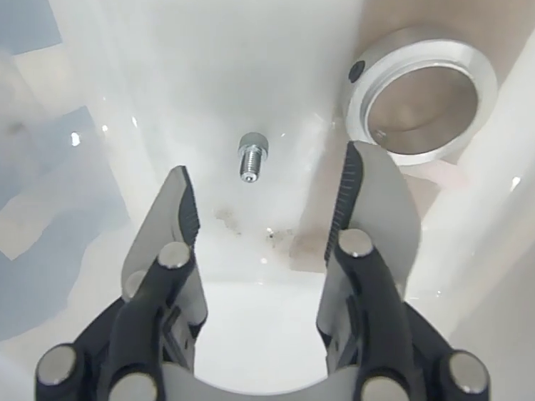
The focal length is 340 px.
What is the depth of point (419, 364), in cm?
7.0
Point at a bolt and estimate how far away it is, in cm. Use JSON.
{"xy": [250, 153], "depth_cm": 13.9}
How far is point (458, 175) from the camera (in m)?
0.156
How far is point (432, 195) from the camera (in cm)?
16.5
